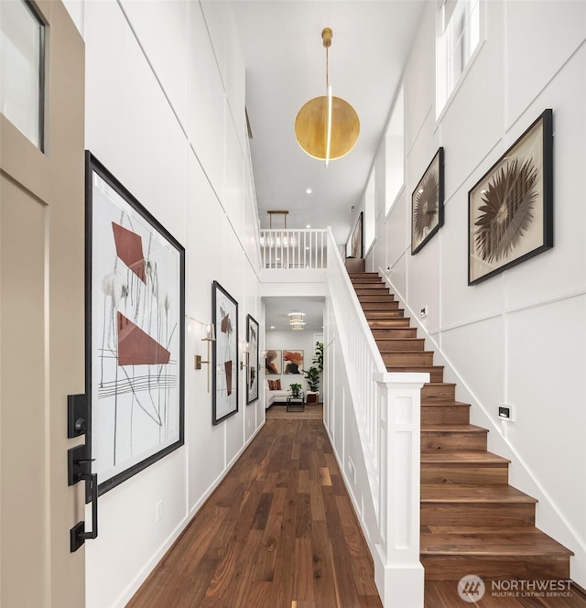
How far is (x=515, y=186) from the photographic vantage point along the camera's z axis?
2922 millimetres

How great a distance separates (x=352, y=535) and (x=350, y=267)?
24.9ft

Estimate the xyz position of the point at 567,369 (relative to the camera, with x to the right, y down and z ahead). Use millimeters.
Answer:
(1552, 370, 2309)

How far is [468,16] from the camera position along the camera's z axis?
4.08m

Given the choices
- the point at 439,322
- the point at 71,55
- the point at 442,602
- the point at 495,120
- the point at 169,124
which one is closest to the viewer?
the point at 71,55

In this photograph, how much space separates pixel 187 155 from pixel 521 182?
2.40 metres

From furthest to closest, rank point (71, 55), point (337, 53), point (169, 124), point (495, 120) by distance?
point (337, 53), point (495, 120), point (169, 124), point (71, 55)

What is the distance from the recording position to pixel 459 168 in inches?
157

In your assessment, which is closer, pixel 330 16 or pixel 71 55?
pixel 71 55

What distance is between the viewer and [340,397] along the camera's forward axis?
479cm

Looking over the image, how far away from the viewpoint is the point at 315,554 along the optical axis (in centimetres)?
257

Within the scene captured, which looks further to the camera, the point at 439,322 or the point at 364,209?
the point at 364,209

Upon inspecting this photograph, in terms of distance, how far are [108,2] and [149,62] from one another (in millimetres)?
477

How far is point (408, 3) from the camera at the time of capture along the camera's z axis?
5.04 metres

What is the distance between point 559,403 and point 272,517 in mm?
2197

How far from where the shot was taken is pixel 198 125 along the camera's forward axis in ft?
11.0

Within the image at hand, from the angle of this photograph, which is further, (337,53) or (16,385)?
(337,53)

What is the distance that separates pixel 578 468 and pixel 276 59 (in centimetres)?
608

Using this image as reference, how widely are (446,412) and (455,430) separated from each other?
1.14ft

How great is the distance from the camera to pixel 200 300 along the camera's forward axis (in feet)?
11.1

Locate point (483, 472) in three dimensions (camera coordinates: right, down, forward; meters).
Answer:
(1.36, 1.20, 2.91)

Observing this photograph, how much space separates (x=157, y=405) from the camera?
2.33m

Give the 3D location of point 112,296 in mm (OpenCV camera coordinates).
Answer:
(-816, -35, 1841)
